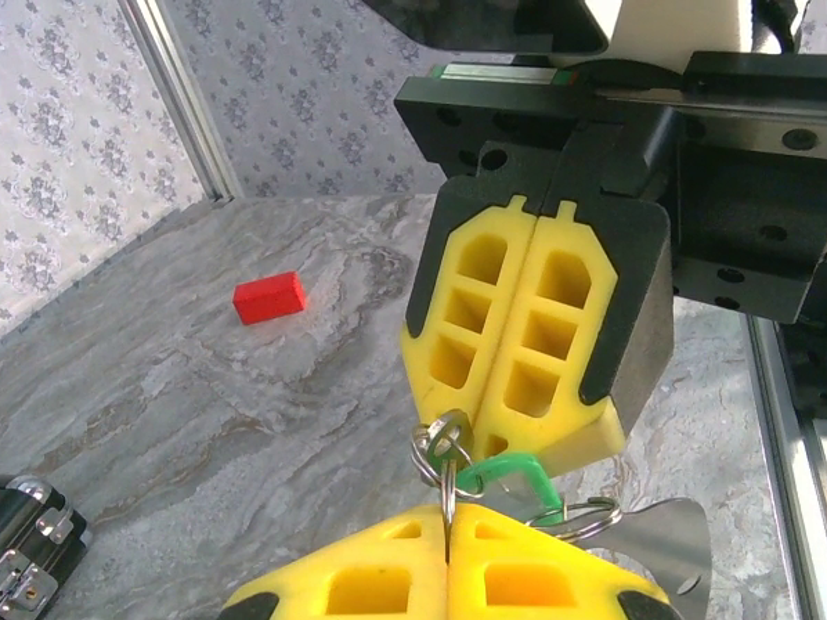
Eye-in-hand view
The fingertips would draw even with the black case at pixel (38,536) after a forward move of 5.9 inches.
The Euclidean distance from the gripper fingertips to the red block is 17.6 inches.
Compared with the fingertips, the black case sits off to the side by 8.9 inches left.
